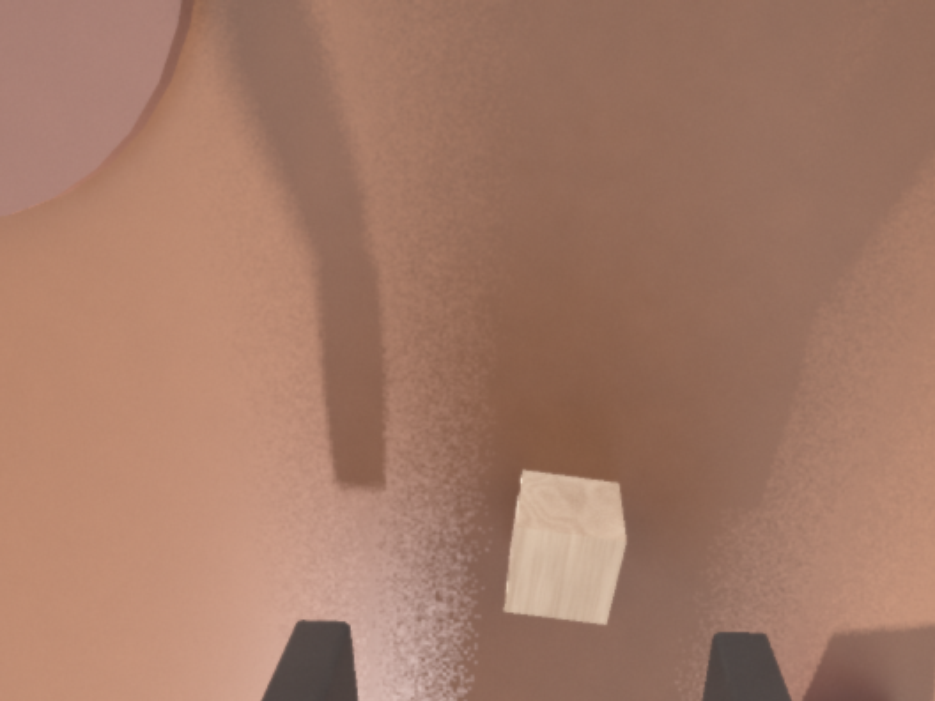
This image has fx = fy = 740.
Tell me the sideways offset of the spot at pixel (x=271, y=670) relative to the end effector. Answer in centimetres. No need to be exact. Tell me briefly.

Probably 6 cm left.

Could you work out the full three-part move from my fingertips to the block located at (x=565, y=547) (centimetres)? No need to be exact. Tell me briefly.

The block located at (x=565, y=547) is 1 cm right, 2 cm up and 1 cm forward.

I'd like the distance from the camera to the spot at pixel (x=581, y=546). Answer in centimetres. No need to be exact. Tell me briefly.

Around 13 cm.

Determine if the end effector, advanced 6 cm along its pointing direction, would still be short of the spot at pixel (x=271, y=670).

no

